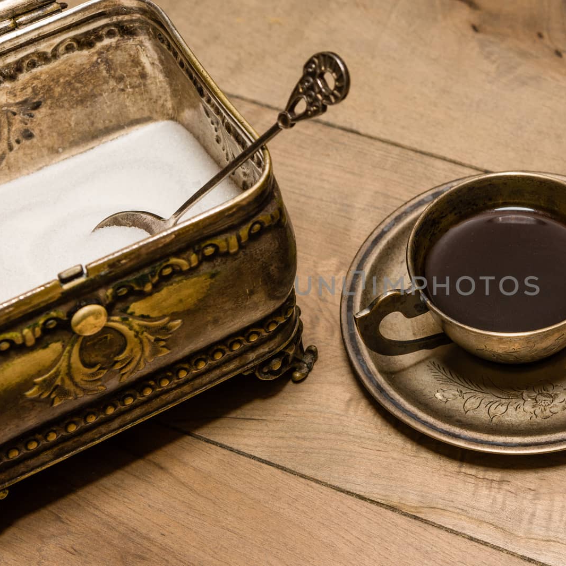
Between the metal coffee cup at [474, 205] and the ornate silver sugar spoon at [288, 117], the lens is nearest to the ornate silver sugar spoon.
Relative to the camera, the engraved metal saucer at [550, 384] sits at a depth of 462 mm.
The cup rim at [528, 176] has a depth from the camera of 476 mm.
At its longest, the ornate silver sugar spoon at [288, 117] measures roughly 96 mm.
